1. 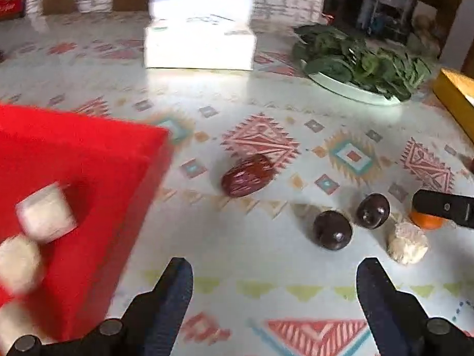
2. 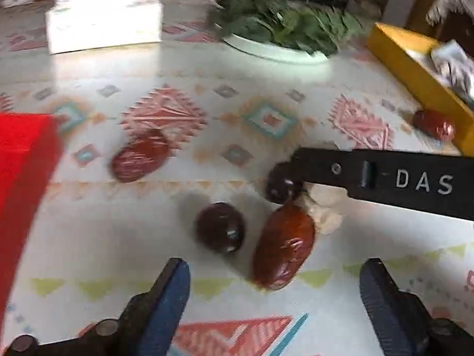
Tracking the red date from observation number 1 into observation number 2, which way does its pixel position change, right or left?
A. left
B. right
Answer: A.
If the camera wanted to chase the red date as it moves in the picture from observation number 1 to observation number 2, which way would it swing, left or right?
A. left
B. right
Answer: A.
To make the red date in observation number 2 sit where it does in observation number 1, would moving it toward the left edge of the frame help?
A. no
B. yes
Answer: A.
